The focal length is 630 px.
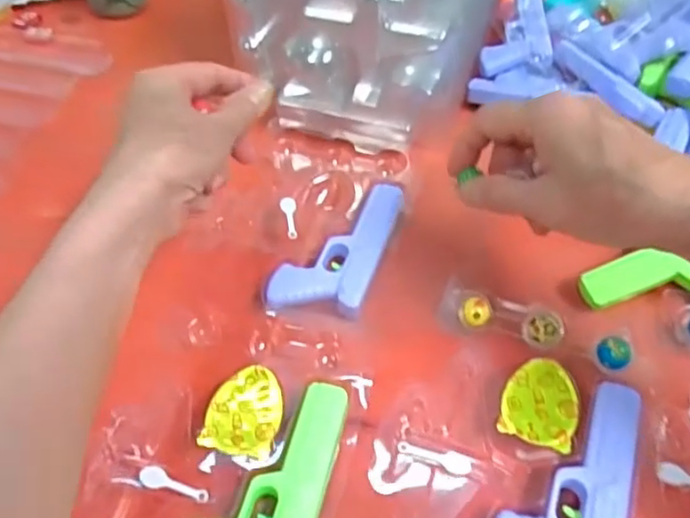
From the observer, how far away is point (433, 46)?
0.431 metres

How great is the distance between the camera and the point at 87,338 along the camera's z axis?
0.260 meters

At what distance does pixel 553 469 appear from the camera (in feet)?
1.062

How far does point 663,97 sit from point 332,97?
0.843ft

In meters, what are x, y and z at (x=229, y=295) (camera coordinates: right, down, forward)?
(-0.074, 0.023, 0.404)

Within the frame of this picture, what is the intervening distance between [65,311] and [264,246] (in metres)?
0.194

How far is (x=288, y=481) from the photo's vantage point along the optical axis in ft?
1.054

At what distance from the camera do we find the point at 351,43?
43.9cm

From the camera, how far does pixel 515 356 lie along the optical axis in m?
0.369

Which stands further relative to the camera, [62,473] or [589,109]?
[589,109]

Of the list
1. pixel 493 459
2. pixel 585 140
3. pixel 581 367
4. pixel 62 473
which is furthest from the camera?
pixel 581 367

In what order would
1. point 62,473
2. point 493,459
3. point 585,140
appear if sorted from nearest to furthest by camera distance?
point 62,473 < point 585,140 < point 493,459

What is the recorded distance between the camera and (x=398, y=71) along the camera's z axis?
1.485ft

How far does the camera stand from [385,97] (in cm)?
46.0

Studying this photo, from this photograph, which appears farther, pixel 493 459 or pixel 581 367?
pixel 581 367

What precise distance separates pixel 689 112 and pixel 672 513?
30.0cm

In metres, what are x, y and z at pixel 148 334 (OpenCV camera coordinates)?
(-0.121, 0.046, 0.391)

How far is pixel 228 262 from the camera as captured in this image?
424 mm

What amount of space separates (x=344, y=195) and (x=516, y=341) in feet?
0.530

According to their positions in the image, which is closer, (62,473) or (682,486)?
(62,473)

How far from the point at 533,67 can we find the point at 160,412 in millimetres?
387

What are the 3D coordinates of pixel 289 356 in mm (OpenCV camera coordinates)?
(-33, 57, 373)
